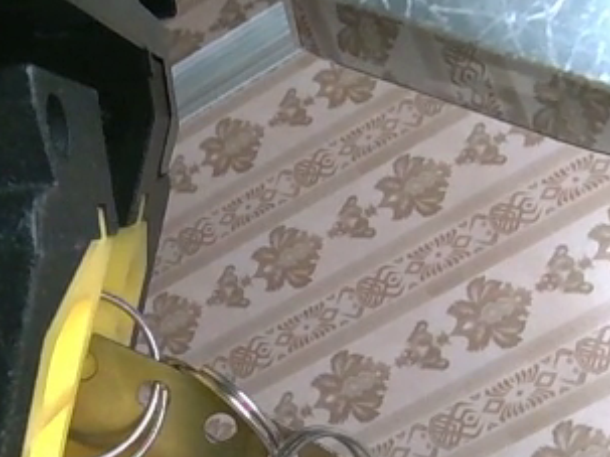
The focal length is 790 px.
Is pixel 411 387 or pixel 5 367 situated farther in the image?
pixel 411 387

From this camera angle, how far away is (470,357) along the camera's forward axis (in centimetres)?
67.3

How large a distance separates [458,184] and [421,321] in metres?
0.133

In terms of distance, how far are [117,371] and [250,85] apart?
764mm

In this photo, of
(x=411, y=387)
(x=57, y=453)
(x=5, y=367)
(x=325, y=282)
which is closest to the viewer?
(x=5, y=367)

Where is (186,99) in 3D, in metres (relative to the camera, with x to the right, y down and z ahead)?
(-0.125, -0.134, 0.832)

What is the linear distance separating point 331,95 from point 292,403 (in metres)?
0.312

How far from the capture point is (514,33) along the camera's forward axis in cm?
6.0

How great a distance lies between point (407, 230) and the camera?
732 millimetres

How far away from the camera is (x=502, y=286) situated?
2.258ft

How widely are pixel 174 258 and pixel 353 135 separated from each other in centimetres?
21.6

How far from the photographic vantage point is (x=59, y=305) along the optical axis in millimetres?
71

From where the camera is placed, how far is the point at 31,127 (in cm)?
6.6

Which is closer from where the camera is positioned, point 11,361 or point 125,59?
point 11,361

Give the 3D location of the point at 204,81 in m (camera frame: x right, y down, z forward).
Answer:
(-0.105, -0.151, 0.827)

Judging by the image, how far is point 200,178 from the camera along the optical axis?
2.680 ft

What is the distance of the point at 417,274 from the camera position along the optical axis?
71.4 cm

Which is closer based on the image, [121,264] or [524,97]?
[524,97]

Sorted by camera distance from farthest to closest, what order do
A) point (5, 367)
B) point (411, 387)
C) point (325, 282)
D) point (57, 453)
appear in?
point (325, 282), point (411, 387), point (57, 453), point (5, 367)

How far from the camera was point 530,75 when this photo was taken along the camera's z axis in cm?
6.3

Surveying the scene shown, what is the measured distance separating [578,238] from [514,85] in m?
0.657

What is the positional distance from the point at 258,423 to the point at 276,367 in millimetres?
628

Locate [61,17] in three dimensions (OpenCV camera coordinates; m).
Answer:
(-0.021, -0.018, 0.069)
